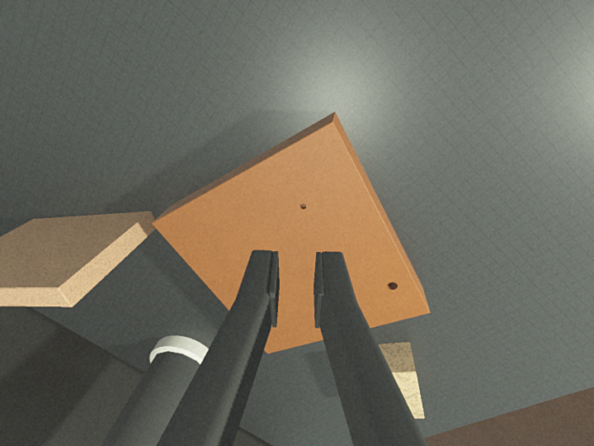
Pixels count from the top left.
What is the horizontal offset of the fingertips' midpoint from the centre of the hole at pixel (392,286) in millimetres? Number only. 133
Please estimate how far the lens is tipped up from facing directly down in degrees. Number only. 32
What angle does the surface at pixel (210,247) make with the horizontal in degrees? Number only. 0
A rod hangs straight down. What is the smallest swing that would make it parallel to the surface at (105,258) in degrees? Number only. 0
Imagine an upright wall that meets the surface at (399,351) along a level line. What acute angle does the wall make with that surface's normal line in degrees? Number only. 90
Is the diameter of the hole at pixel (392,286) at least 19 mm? No
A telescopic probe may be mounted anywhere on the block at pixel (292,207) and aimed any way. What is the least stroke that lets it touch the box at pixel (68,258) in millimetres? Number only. 24
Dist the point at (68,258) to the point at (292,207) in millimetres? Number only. 184
